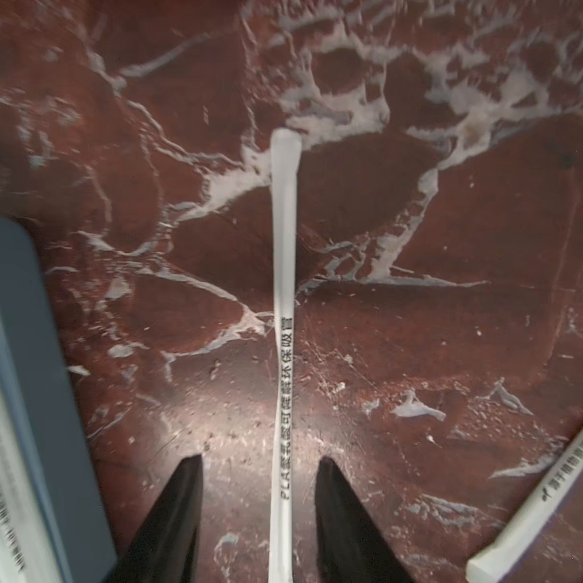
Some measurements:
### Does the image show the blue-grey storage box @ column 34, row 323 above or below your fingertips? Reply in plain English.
In the image, the blue-grey storage box @ column 34, row 323 is above the fingertips.

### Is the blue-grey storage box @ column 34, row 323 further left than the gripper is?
Yes.

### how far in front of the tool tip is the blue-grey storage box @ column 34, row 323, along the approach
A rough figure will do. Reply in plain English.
The forward offset of the blue-grey storage box @ column 34, row 323 from the gripper's fingertips along the gripper's axis is 8 cm.

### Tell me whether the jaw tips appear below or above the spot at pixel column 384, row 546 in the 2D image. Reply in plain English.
The jaw tips appear above the spot at pixel column 384, row 546 in the 2D image.

